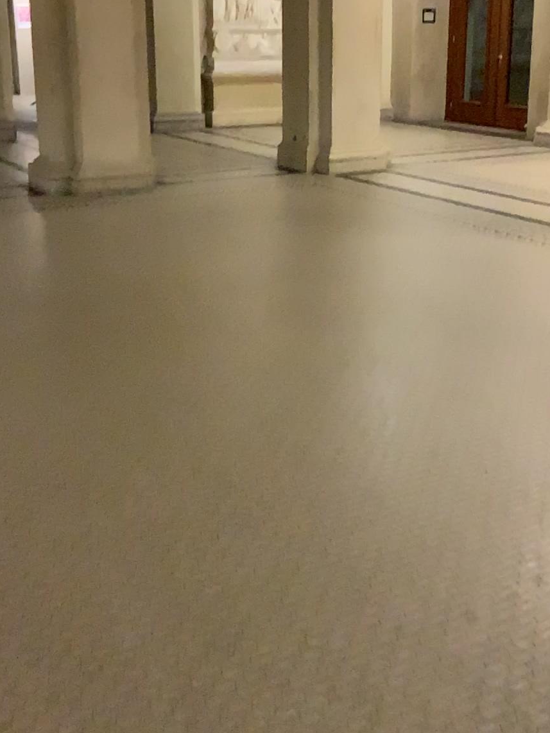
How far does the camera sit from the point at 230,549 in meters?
3.05

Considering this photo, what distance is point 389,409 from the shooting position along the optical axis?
13.2ft

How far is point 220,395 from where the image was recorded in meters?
4.20

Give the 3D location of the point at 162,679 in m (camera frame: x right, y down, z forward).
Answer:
(-0.26, 0.73, 2.48)

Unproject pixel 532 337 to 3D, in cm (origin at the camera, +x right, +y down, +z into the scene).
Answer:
(123, -14, 485)

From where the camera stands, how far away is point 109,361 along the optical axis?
459 cm

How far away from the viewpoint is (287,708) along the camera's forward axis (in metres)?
2.38

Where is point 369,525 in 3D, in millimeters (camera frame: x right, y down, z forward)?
(290, 482, 3169)

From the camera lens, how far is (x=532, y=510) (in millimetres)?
3236

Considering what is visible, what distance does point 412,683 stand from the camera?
8.02 ft

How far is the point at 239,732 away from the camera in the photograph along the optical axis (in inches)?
90.8

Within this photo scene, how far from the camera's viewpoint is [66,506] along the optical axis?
3.32 m
